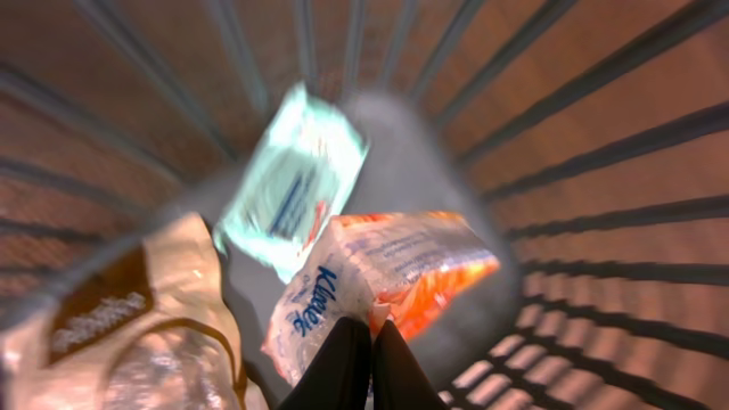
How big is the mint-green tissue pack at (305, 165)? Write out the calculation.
True span ≈ 12.2 cm
Opposite edges: (256, 258), (336, 108)
Apparent span = √((336 − 256)² + (258 − 108)²) = 170 px
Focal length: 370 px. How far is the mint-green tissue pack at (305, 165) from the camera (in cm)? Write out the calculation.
Depth = focal length × true span ÷ apparent span = 370 × 12.2 ÷ 170 = 26.6 cm
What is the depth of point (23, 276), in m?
0.23
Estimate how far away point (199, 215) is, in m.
0.28
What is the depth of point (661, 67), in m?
0.13
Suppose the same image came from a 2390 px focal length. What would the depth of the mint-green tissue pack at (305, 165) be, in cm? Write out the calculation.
Depth = focal length × true span ÷ apparent span = 2390 × 12.2 ÷ 170 = 171.5 cm
